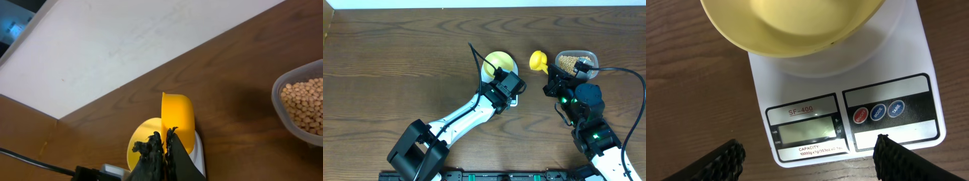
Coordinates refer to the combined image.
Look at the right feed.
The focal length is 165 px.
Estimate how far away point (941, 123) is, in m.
0.13
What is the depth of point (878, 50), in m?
0.13
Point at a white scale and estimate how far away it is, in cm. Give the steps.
Location: (888, 65)
Endpoints: (759, 105), (934, 68)
Apparent span = √((934 − 759)² + (105 − 68)²) = 179 px
Physical span ≈ 15.2 cm
Depth = focal length × physical span ÷ apparent span = 165 × 15.2 ÷ 179 = 14.0 cm
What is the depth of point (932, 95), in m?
0.13
